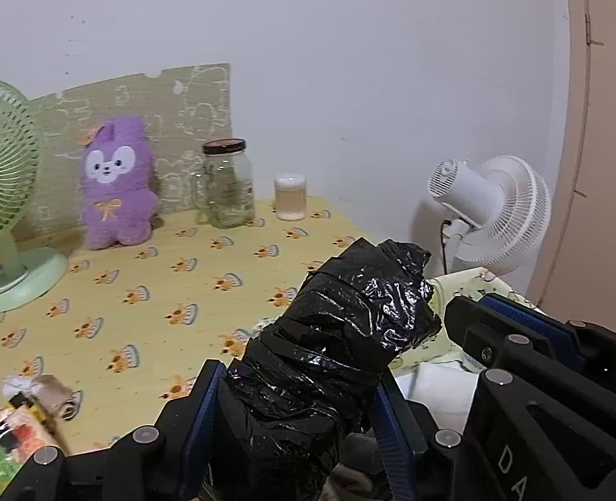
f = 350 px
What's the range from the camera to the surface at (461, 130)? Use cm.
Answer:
80.8
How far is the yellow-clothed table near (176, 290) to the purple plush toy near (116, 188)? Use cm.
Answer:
22.4
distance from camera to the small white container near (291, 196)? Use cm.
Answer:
59.6
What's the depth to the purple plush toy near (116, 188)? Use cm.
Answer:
49.7
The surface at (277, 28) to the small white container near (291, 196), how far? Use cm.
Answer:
33.4
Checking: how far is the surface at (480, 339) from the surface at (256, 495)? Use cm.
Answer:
8.6
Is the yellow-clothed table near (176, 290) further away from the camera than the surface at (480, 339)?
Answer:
yes
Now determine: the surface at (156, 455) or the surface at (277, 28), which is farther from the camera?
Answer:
surface at (277, 28)
